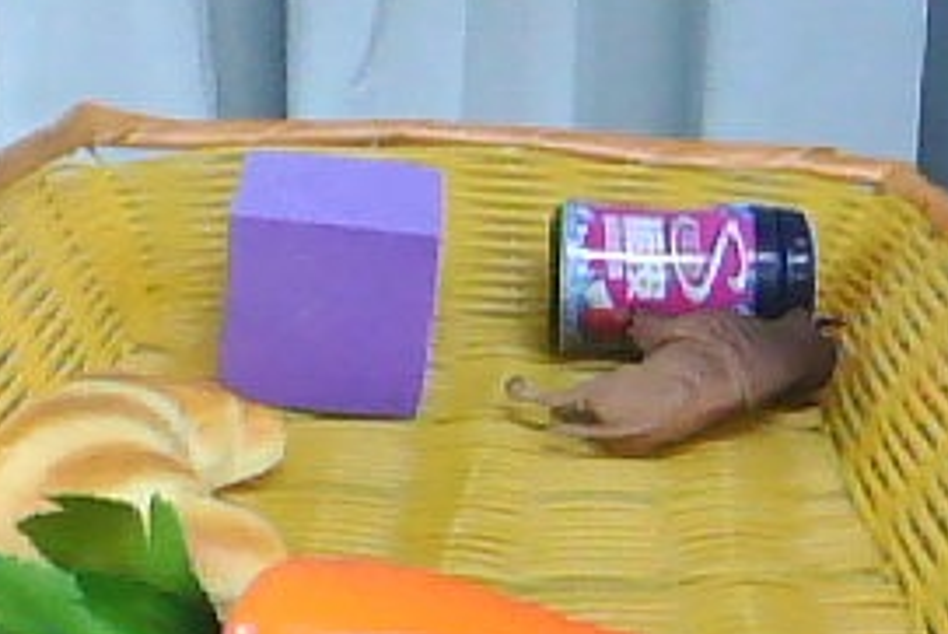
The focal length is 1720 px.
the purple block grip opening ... 0.057 m
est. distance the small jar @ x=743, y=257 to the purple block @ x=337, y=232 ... 0.131 m
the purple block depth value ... 0.473 m
